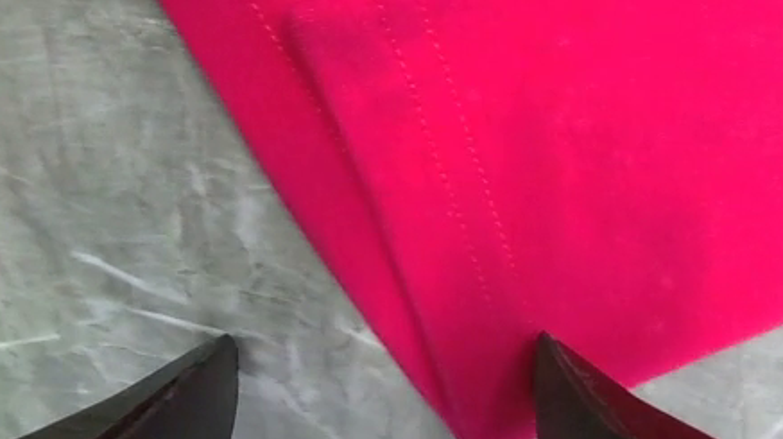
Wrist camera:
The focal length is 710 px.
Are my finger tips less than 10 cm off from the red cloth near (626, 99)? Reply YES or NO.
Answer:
YES.
